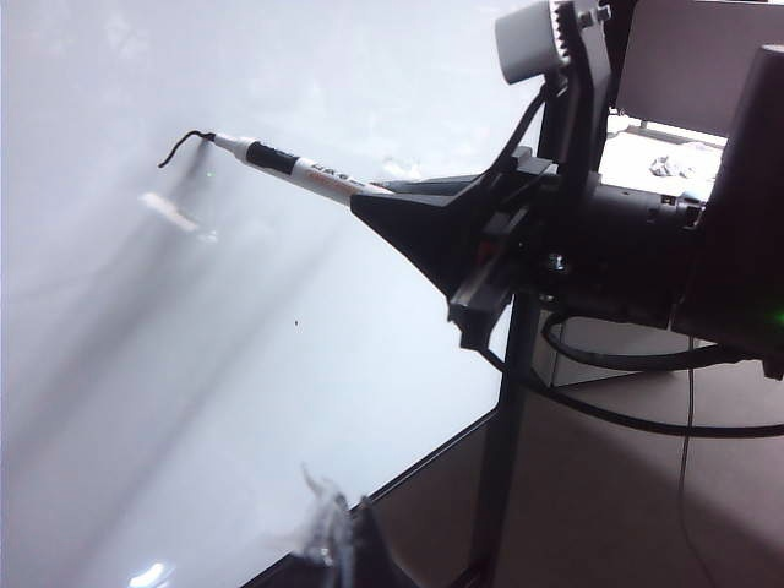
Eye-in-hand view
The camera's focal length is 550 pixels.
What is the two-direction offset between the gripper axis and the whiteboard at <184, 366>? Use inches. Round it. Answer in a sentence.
In the gripper's frame, pointing the fingers straight at the whiteboard at <184, 366> calls for a shift of 5 inches left and 5 inches down.

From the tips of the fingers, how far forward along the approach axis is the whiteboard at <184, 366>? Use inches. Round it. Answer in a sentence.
The approach-axis offset between the TCP and the whiteboard at <184, 366> is 9 inches.

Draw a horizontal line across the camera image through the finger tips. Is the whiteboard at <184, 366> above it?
Yes.

